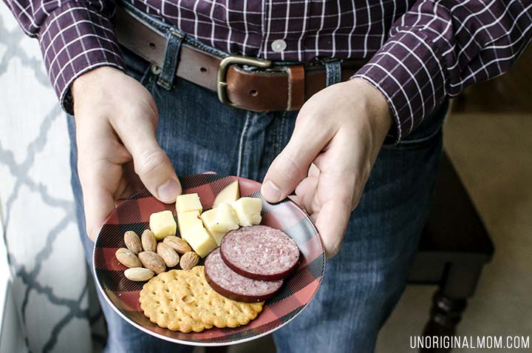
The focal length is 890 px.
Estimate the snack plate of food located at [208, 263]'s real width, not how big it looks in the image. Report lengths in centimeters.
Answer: roughly 16.5 centimetres
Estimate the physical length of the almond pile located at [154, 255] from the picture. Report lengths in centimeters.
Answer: roughly 6.0 centimetres
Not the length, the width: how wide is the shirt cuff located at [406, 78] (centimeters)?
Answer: roughly 6.9 centimetres
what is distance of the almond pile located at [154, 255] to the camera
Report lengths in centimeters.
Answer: roughly 65.0 centimetres
